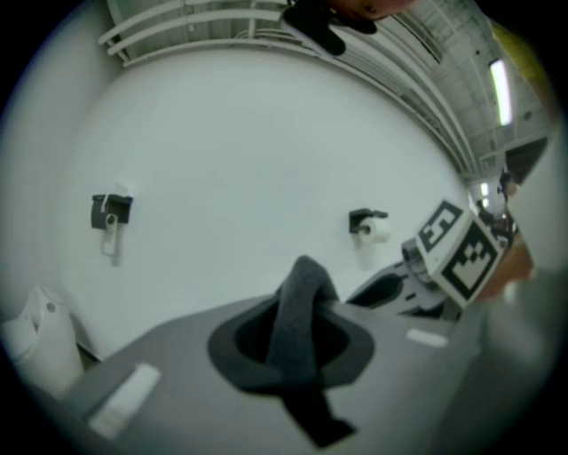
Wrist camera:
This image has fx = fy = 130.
(1) Would you say the point at x=287, y=227 is behind the point at x=398, y=266, depth-wise, from the camera's view?
(A) No
(B) Yes
Solution: (B) Yes
(2) At what distance from the camera does the point at x=274, y=275 appear?
(A) 14.6 centimetres
(B) 46.8 centimetres
(C) 26.2 centimetres
Solution: (B) 46.8 centimetres
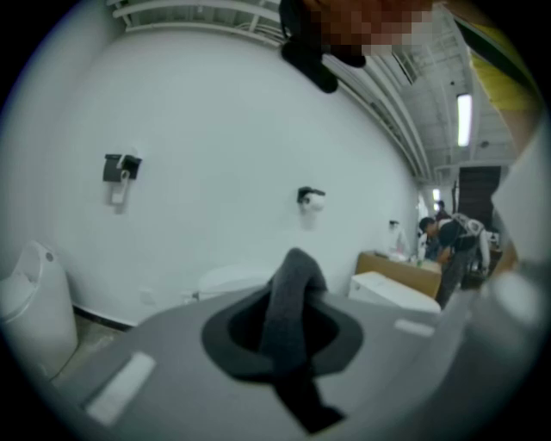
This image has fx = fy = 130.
(3) Would you say the point at x=270, y=165 is behind the point at x=388, y=189, depth-wise, from the camera's view?
(A) Yes
(B) No
Solution: (B) No
(4) At what distance from the camera does the point at x=287, y=162 appear?
(A) 145.3 centimetres
(B) 43.3 centimetres
(C) 79.3 centimetres
(D) 23.6 centimetres
Solution: (C) 79.3 centimetres
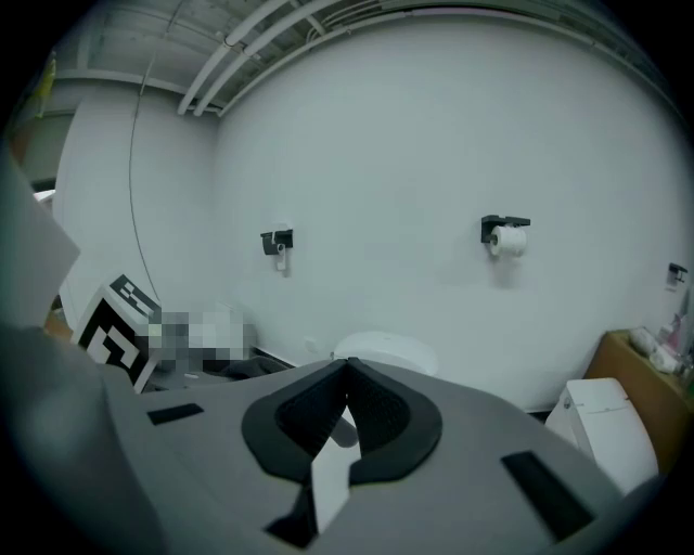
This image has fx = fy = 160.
(5) Would you say the point at x=238, y=204 is behind the point at x=408, y=383, depth-wise, from the camera's view?
(A) Yes
(B) No
Solution: (A) Yes
(6) At what distance from the camera does the point at x=329, y=348 appear?
(A) 96.3 centimetres
(B) 159.1 centimetres
Solution: (A) 96.3 centimetres
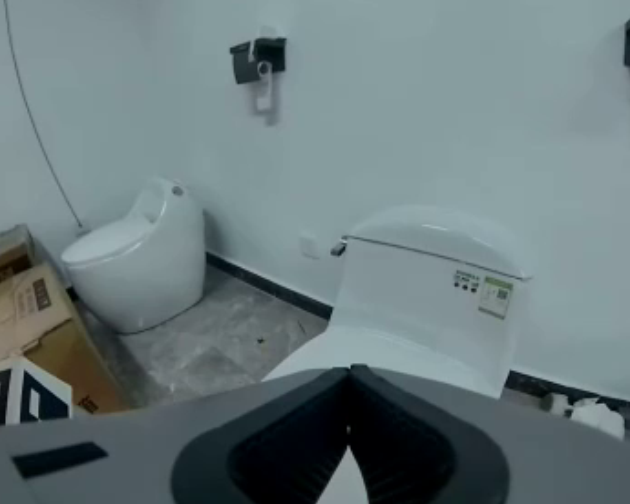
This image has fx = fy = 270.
(7) Would you say the point at x=260, y=97 is behind the point at x=203, y=185, depth-wise, from the camera's view?
(A) No
(B) Yes
Solution: (A) No
(8) At what distance from the camera does the point at x=424, y=134 appear?
(A) 63.7 centimetres
(B) 42.1 centimetres
Solution: (A) 63.7 centimetres
